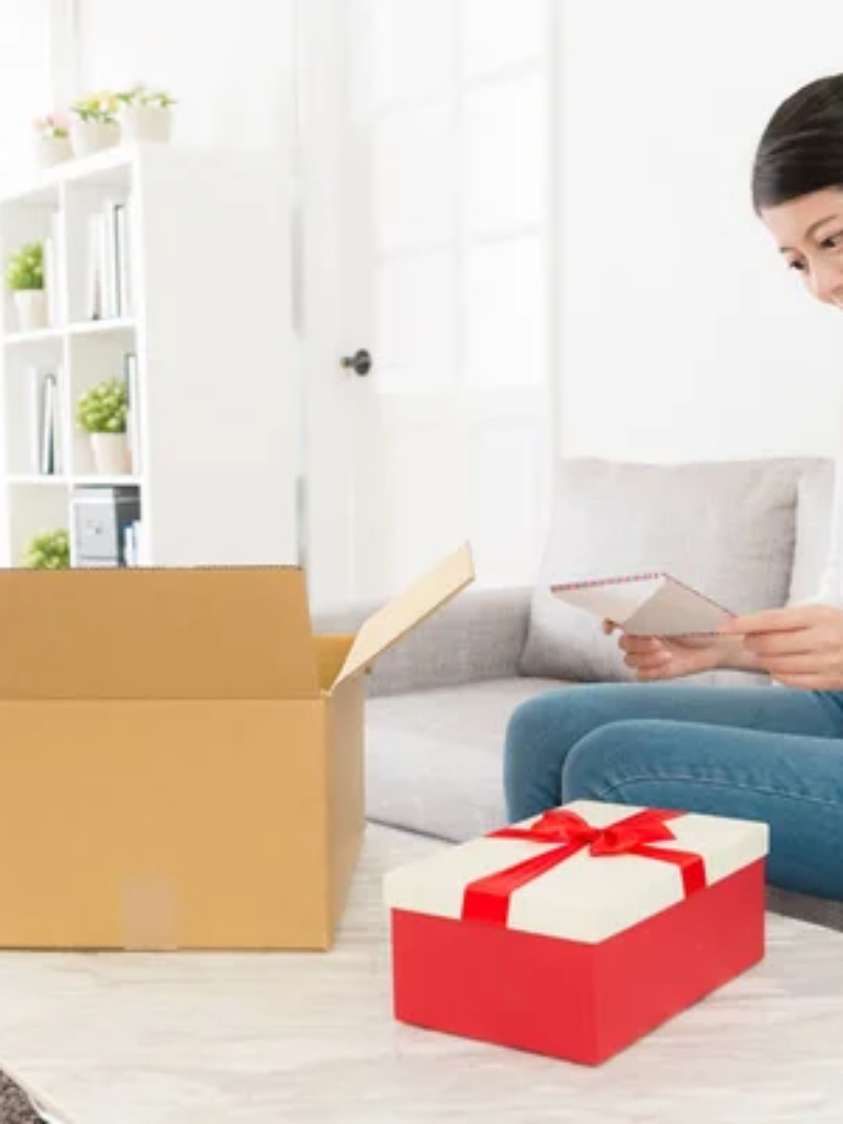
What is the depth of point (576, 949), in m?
1.047
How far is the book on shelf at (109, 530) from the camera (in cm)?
399.6
